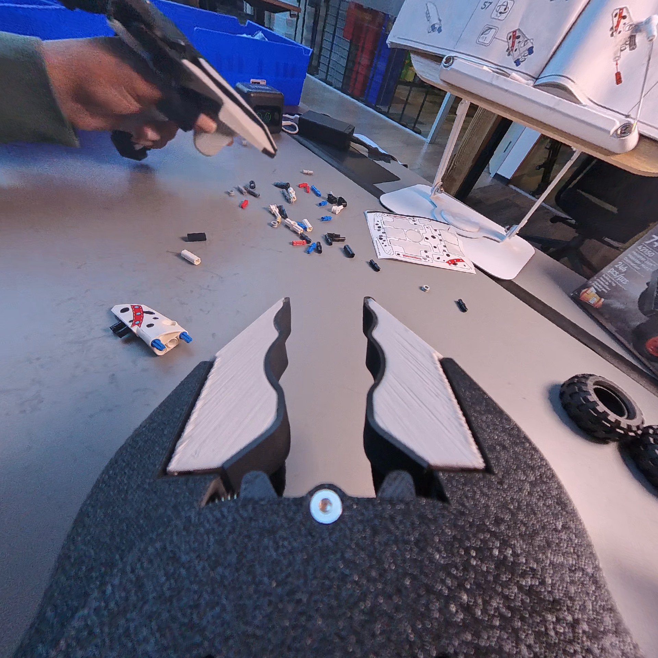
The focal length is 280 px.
Q1. Out of the point at (x=537, y=174) and the point at (x=524, y=117), which is closer in?
A: the point at (x=537, y=174) B: the point at (x=524, y=117)
A1. B

Q2. What's the camera depth reading for the point at (x=158, y=459)?
A: 0.064 metres B: 0.037 metres
A2. A

Q3. What's farther from the viewpoint: the point at (x=592, y=189) or the point at (x=86, y=183)?
A: the point at (x=592, y=189) B: the point at (x=86, y=183)
A3. A

Q4. How far off is the point at (x=259, y=55) from whoever took this picture?
A: 0.263 metres B: 0.523 metres
A4. B

Q5. From the viewpoint of this shot, is the point at (x=238, y=176) under 0.9 metres away?
A: Yes B: No
A5. A

